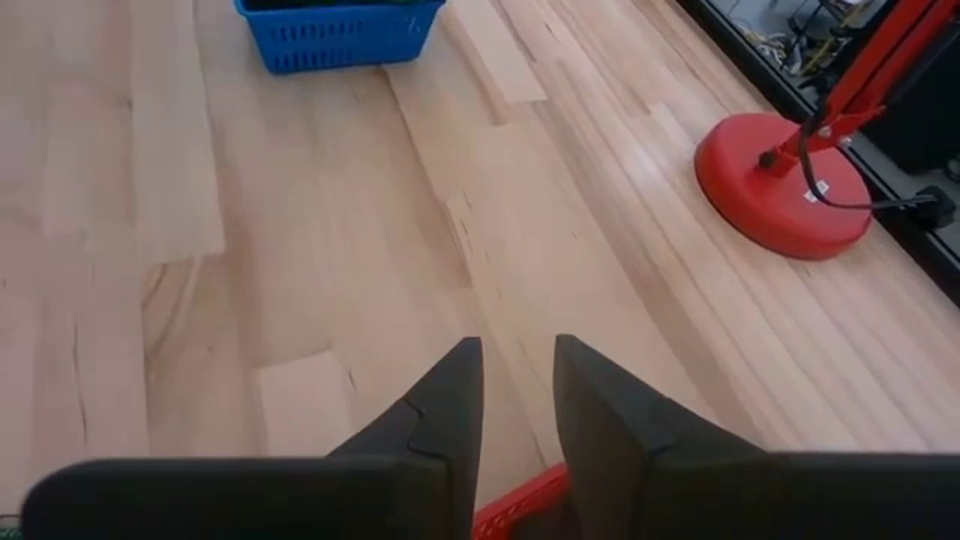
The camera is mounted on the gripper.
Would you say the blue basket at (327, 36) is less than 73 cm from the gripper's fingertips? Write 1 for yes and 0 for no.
1
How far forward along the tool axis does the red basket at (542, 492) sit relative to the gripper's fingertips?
6.2 cm.
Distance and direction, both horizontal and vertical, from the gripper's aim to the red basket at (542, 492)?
1.7 cm right, 10.2 cm down.
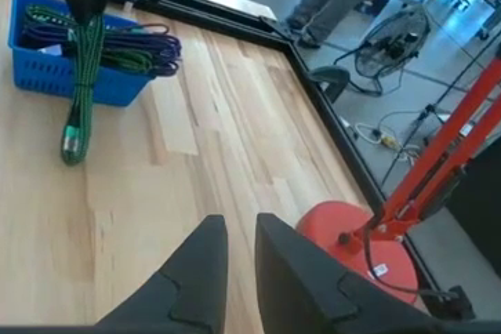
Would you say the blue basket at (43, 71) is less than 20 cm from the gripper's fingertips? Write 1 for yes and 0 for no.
0
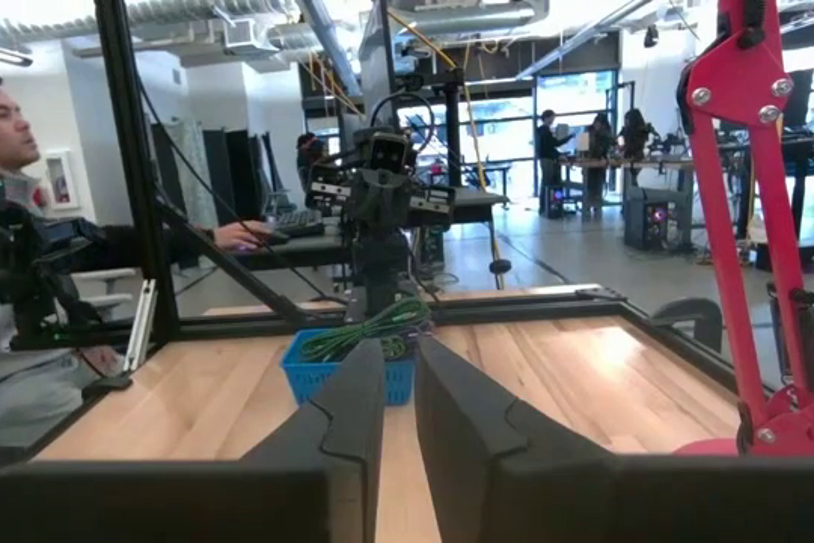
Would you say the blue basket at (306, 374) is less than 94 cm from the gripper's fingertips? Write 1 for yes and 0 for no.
1
